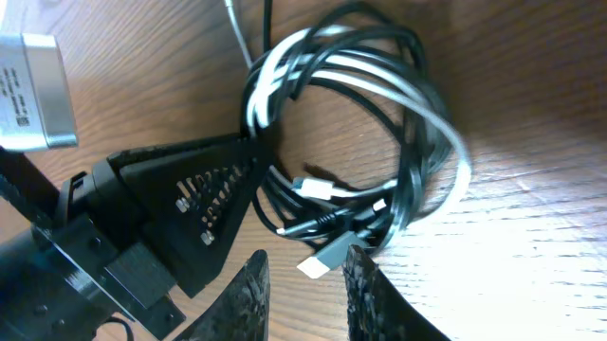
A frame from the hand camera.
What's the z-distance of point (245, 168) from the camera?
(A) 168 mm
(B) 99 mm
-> (A) 168 mm
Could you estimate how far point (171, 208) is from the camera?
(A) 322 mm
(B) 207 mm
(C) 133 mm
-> (C) 133 mm
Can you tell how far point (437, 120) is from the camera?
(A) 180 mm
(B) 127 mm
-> (B) 127 mm
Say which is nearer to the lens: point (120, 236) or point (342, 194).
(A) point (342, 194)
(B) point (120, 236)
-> (B) point (120, 236)
